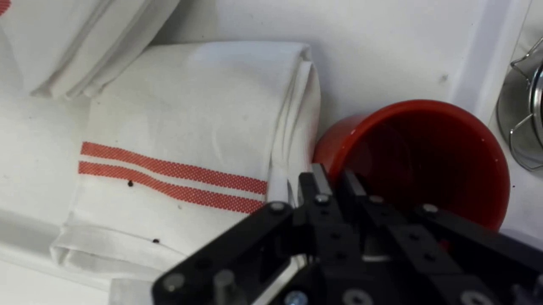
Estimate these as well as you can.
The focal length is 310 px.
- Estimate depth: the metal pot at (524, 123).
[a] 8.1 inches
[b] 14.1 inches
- a
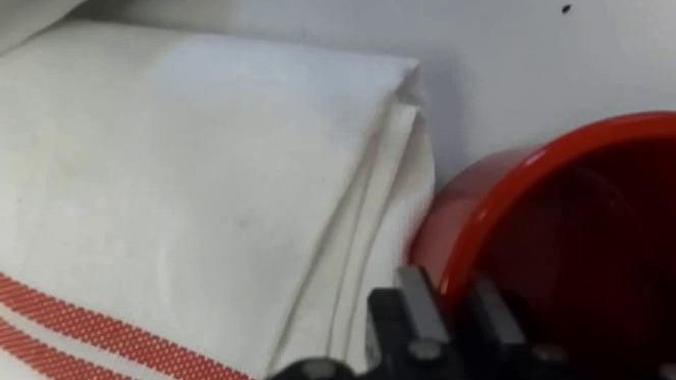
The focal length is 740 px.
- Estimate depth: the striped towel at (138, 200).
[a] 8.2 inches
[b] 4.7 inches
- a
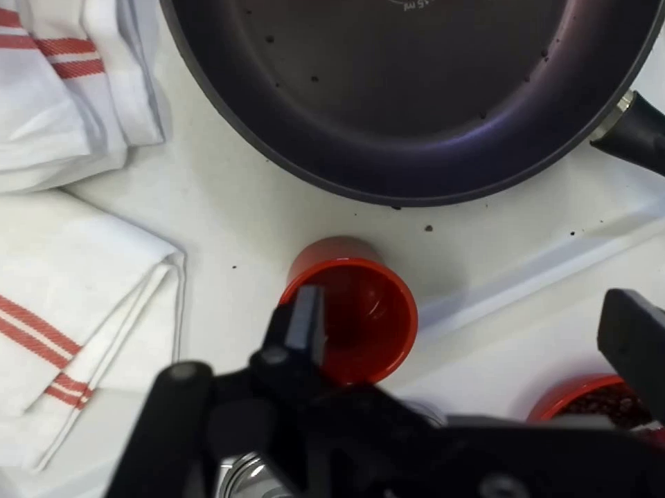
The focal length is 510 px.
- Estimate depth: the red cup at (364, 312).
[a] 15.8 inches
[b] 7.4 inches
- a
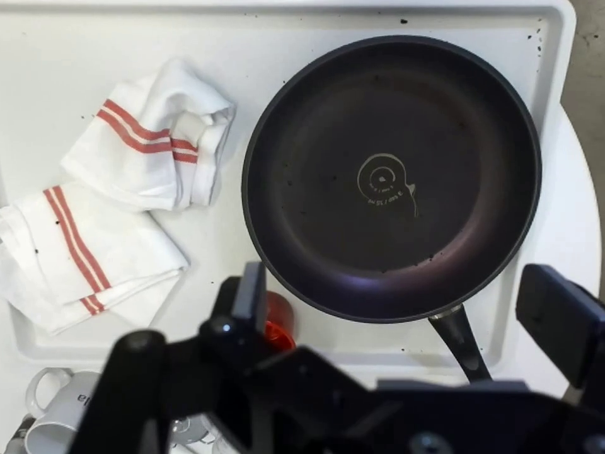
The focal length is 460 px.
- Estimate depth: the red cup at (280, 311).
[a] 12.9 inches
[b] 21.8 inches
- b
